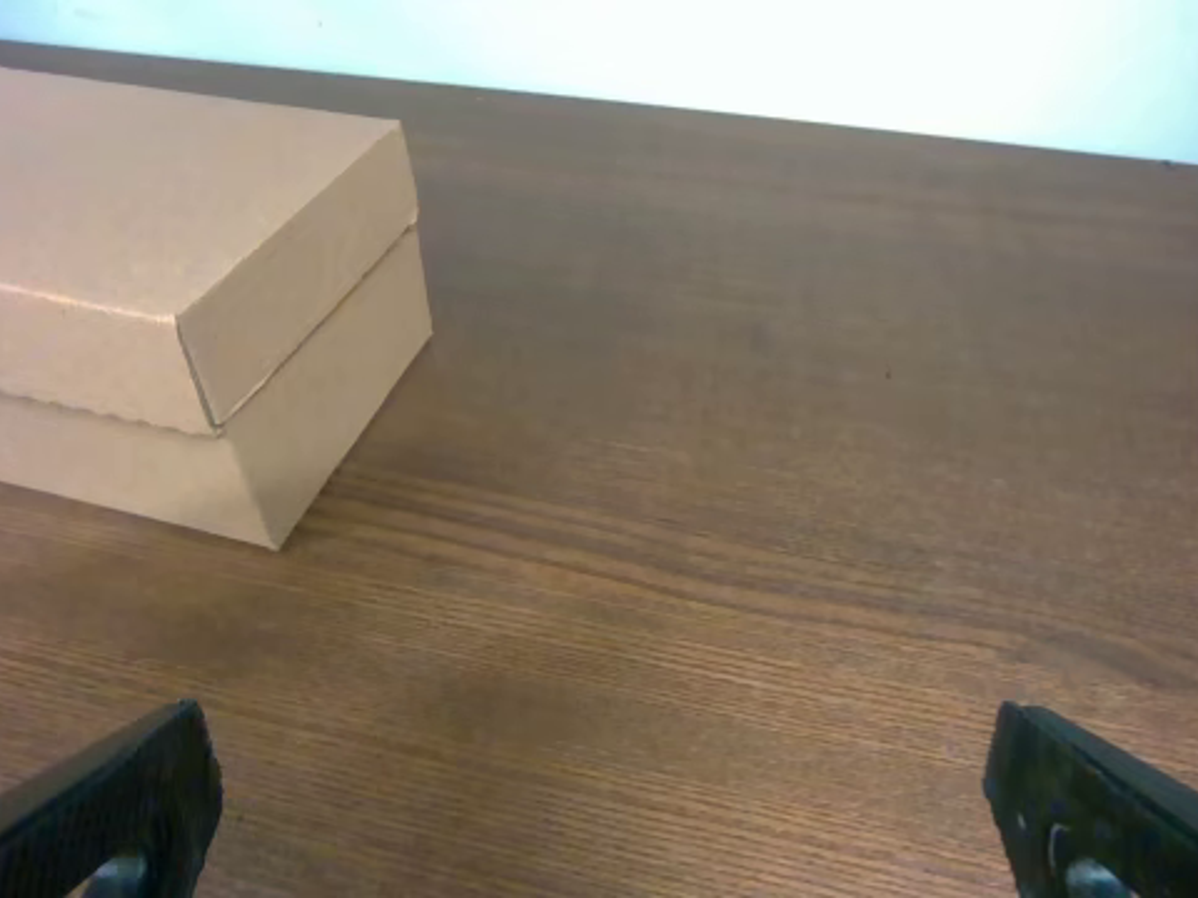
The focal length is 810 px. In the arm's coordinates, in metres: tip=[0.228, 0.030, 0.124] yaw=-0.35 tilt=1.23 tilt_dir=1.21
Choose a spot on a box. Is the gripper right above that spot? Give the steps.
Box: pixel (126, 298)
Where the gripper would land: below the picture
Error right in the picture ≈ -0.132 m
Error up in the picture ≈ 0.140 m
Picture right, in the arm's axes = (cos(yaw), sin(yaw)) = (cos(-0.35), sin(-0.35)) = (0.939, -0.343)
Picture up, in the arm's axes = (-sin(yaw), cos(yaw)) = (0.343, 0.939)
Move = error right × picture right + error up × picture up = -0.132 × (0.939, -0.343) + 0.140 × (0.343, 0.939) = (-0.076, 0.177) m
New position = tip + move = (0.228, 0.030) + (-0.076, 0.177) = (0.152, 0.207) m
Distance to move = √((-0.076)² + 0.177²) = 0.193 m
Lined up (within 0.02 m)? 0.193 ≥ 0.02, so no
